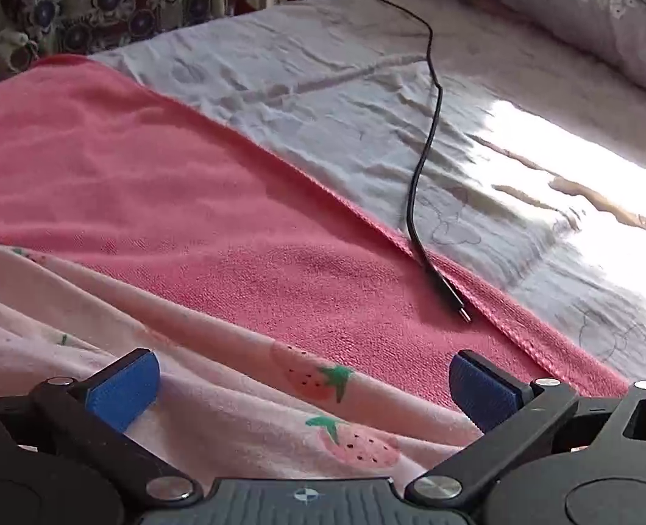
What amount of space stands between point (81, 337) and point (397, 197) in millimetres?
196

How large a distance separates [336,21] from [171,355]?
489mm

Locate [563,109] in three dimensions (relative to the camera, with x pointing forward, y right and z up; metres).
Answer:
(0.415, 0.256, 0.158)

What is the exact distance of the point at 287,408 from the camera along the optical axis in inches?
6.00

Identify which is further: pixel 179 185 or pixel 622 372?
pixel 179 185

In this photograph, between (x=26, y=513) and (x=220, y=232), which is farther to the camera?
(x=220, y=232)

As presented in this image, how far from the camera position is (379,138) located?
327 mm

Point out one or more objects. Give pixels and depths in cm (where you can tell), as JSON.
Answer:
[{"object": "grey duvet", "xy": [632, 9], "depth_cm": 45.7}, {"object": "black cable", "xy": [425, 143]}, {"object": "grey sheet", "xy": [297, 70], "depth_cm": 40.3}]

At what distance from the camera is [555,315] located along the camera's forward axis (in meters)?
0.22

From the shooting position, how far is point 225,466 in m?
0.14

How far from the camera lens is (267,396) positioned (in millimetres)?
162

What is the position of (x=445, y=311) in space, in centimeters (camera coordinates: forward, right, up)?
(21.5, 5.9, -2.4)

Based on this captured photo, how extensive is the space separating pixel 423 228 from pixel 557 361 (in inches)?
4.25

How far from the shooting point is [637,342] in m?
0.21

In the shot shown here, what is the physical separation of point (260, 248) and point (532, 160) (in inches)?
9.30

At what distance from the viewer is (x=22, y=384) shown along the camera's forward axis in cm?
13.3

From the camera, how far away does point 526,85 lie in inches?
17.54
